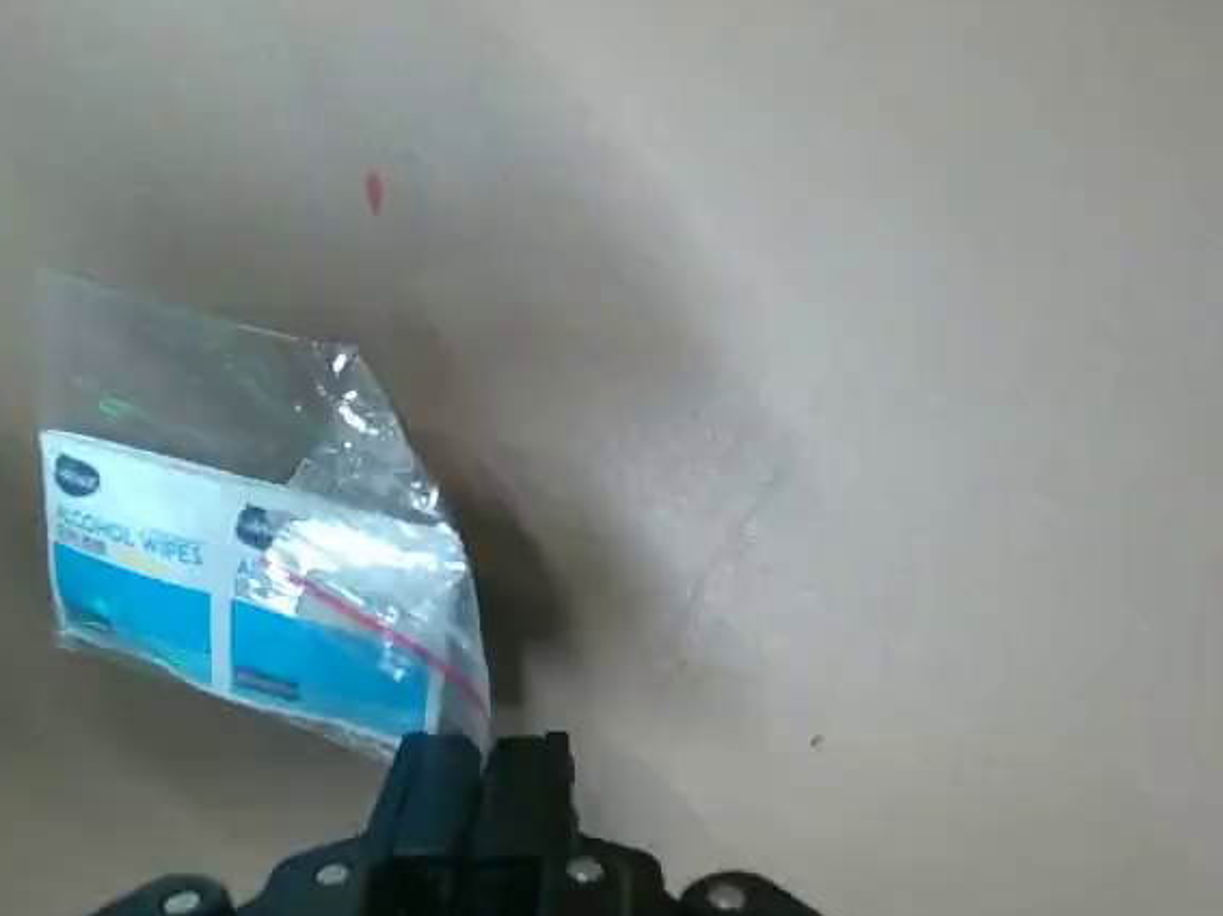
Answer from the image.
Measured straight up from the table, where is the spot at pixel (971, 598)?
0.0 cm
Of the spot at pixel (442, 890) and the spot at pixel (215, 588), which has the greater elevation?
the spot at pixel (442, 890)
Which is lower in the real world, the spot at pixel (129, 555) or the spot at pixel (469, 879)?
the spot at pixel (129, 555)
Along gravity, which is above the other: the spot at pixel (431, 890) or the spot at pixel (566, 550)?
the spot at pixel (431, 890)
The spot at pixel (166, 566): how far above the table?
1.9 cm
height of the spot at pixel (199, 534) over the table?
1.9 cm
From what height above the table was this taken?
18.6 cm
